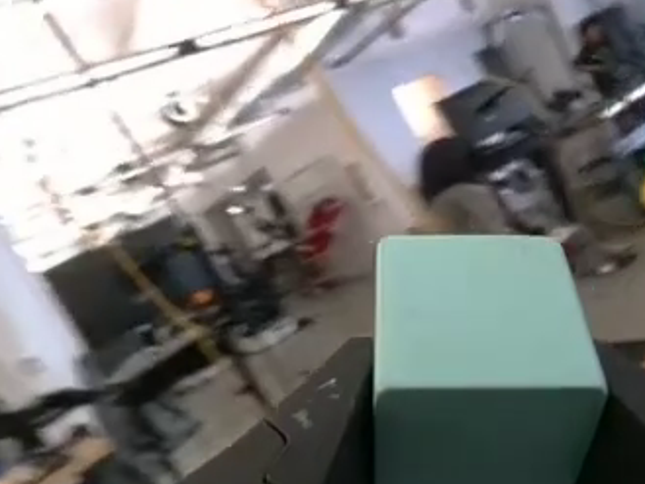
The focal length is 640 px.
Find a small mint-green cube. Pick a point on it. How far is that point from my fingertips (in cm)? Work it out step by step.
Where the fingertips would meet: pixel (468, 368), depth: about 11.0 cm
Small mint-green cube: pixel (489, 377), depth: about 8.1 cm
Forward = object depth - fingertip depth = 8.1 - 11.0 = -2.9 cm
Right of the fingertips: about 0.0 cm
Down from the fingertips: about -0.4 cm
Straight-line distance = sqrt(forward^2 + right^2 + down^2) = sqrt((-2.9)^2 + 0.0^2 + (-0.4)^2) = 2.9 cm
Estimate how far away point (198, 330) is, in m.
2.556
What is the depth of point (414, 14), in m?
4.625
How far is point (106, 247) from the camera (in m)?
2.504
